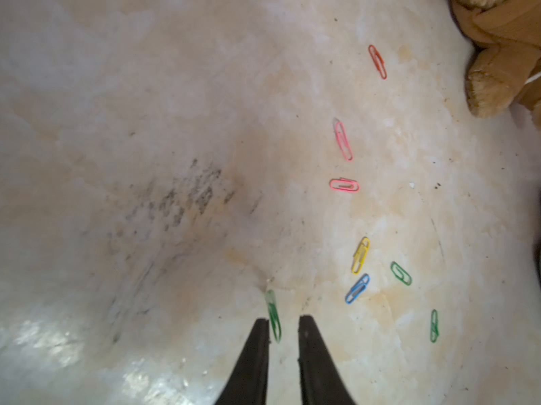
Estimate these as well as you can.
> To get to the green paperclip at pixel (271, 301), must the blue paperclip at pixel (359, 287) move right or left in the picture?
Left
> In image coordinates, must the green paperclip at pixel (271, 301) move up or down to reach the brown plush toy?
Up
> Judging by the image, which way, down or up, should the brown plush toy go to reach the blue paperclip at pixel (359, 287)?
Down
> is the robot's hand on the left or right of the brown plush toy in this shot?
Left
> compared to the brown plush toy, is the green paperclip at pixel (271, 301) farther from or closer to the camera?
Closer
